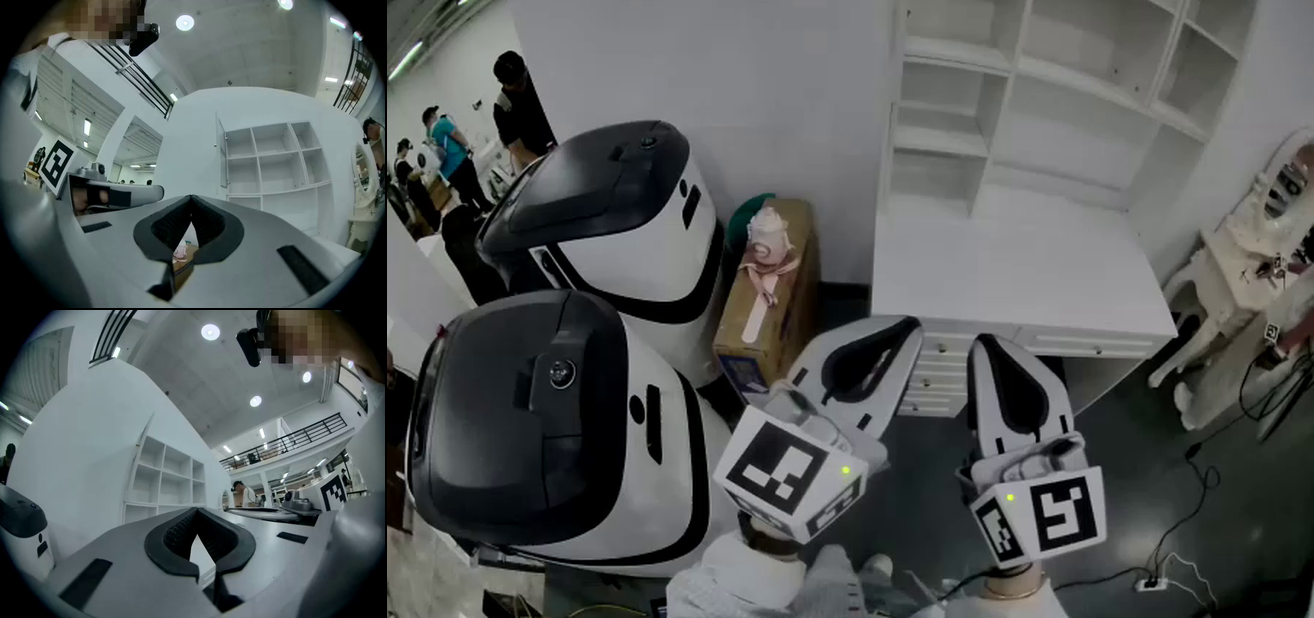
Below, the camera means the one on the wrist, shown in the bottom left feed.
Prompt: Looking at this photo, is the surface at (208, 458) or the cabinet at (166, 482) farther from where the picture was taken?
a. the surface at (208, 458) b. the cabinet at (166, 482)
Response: a.

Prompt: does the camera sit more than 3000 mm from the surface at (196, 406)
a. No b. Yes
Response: b.

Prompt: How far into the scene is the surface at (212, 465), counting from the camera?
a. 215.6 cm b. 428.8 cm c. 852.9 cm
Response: a.

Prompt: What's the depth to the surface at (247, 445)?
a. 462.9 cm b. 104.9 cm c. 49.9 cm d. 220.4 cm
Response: a.

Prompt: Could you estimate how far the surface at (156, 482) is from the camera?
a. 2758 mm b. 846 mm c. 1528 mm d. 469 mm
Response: b.

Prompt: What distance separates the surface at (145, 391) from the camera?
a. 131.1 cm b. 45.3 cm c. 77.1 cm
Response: a.

